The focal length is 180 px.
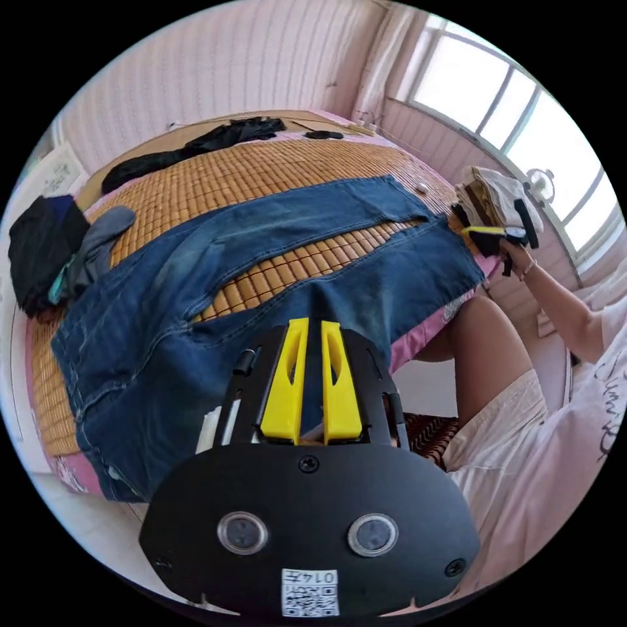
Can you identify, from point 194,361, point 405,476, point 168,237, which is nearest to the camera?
point 405,476

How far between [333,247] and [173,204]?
38.9 cm

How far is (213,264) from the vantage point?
24.8 cm

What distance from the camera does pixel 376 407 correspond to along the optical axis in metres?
0.068

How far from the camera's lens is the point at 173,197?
1.010 ft

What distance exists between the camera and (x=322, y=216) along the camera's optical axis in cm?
33.7

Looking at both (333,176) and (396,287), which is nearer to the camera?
(396,287)

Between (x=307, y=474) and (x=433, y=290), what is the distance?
0.382 metres

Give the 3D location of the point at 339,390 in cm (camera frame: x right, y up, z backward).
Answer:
(1.0, -3.0, -7.6)

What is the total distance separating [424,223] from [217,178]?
0.567m

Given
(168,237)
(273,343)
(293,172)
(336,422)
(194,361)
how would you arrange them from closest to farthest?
(336,422) → (273,343) → (194,361) → (168,237) → (293,172)

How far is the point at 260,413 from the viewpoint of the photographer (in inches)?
2.56

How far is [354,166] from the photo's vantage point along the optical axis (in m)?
0.489

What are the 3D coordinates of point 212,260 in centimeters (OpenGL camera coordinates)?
(-15.9, 9.2, -24.9)

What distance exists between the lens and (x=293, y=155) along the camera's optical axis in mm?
454

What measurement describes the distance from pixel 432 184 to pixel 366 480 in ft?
3.307

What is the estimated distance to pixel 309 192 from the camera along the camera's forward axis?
0.366 metres

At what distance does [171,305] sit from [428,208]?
721mm

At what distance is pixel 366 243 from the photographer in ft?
1.100

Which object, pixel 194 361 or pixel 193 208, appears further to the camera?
pixel 193 208

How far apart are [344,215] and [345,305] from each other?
0.739 ft

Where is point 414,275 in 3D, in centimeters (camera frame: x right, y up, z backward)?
(18.9, 8.6, -31.9)
